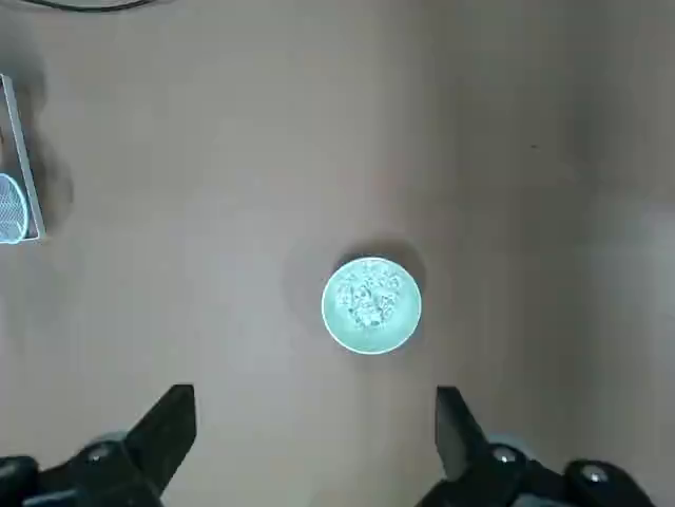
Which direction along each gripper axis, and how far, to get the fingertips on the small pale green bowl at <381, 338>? 6.1 centimetres to the right, then 11.6 centimetres down, then 41.9 centimetres forward
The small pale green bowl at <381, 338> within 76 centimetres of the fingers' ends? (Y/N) Y
